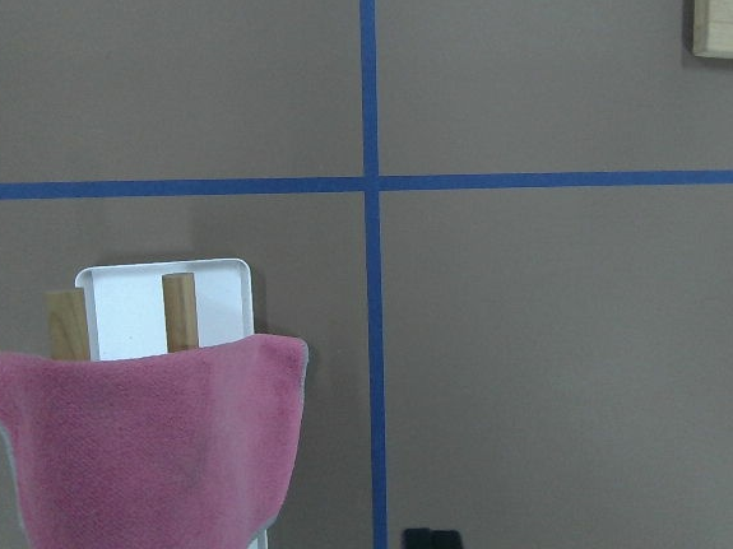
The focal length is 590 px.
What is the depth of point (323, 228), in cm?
39.5
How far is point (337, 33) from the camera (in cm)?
38.9
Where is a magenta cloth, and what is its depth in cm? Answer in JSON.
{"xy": [157, 452], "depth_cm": 27.1}
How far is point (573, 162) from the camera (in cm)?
42.1
